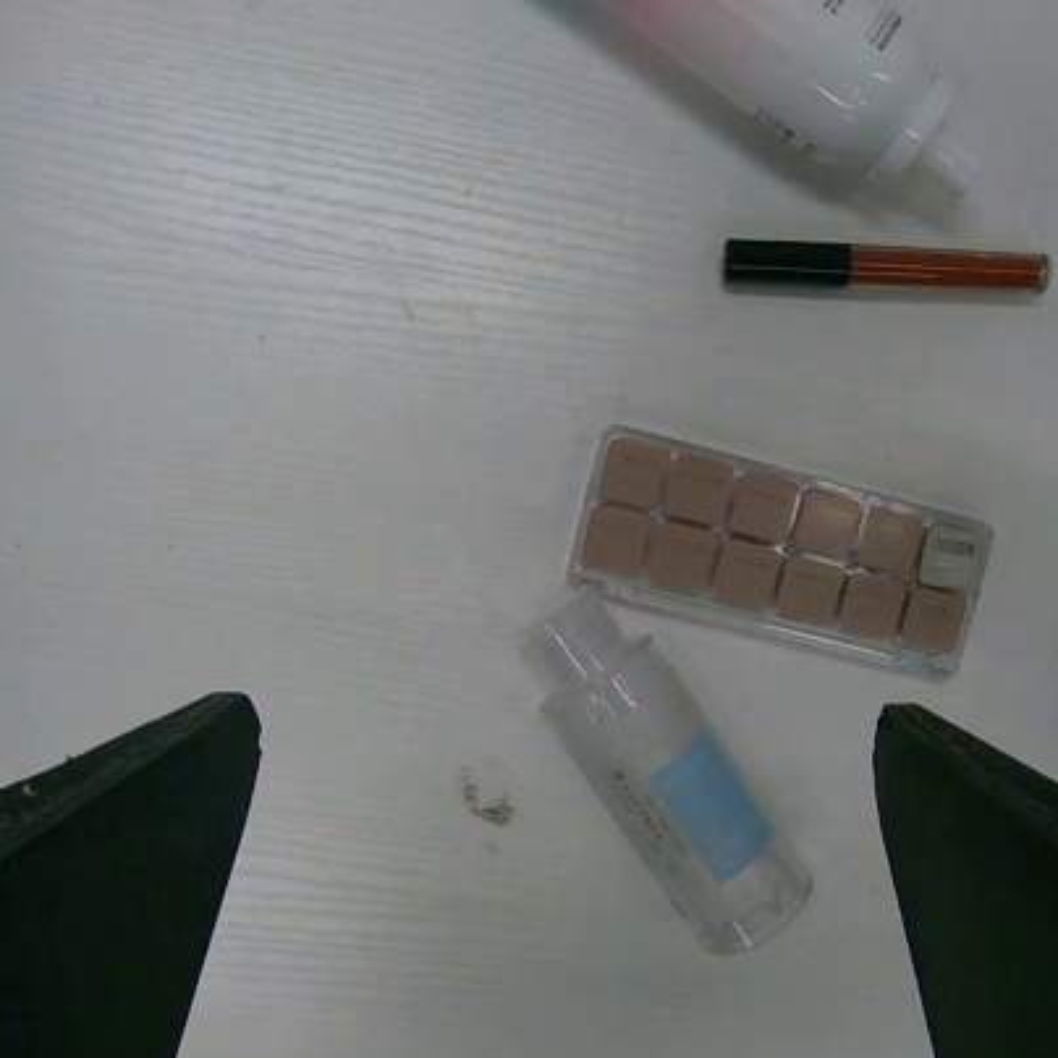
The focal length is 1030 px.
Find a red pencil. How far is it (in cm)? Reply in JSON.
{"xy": [886, 265], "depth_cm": 31.4}
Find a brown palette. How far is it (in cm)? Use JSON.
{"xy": [781, 546], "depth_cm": 31.8}
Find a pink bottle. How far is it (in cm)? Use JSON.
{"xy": [755, 35], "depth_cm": 27.7}
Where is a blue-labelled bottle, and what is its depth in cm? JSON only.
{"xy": [666, 776], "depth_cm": 29.1}
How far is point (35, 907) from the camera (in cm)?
9.3
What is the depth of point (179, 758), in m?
0.12
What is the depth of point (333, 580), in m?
0.32
